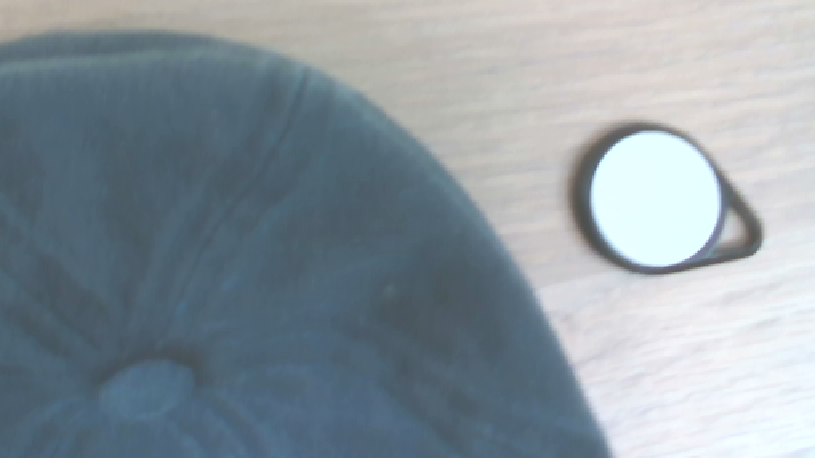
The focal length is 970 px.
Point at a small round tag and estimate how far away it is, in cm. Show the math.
Position in the image: (655, 199)
Opposite edges: (599, 136), (702, 267)
Apparent size = √((702 − 599)² + (267 − 136)²) = 167 px
Actual size ≈ 3.6 cm
Depth = focal length × actual size ÷ apparent size = 970 × 3.6 ÷ 167 = 20.9 cm
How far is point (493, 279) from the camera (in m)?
0.162
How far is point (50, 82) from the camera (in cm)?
14.8
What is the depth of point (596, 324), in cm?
21.5
